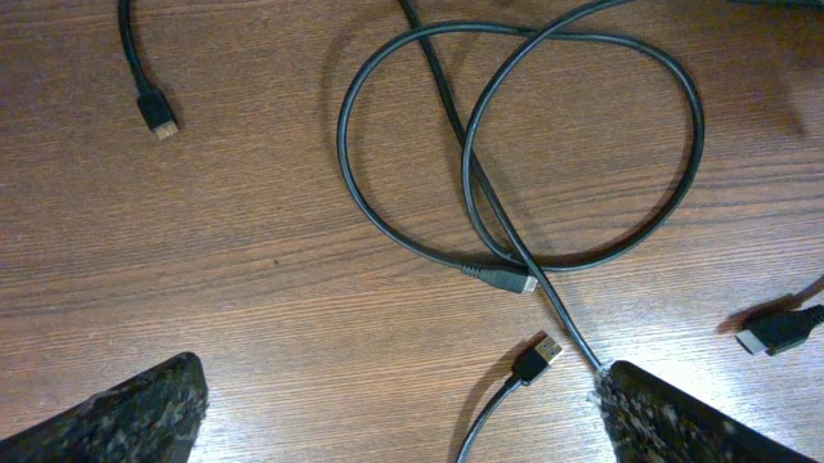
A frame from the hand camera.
remaining stroke from the jaw tips to the small plug at (x=777, y=332):
12.5 cm
sideways alignment to the small plug at (x=777, y=332):
right by 21.8 cm
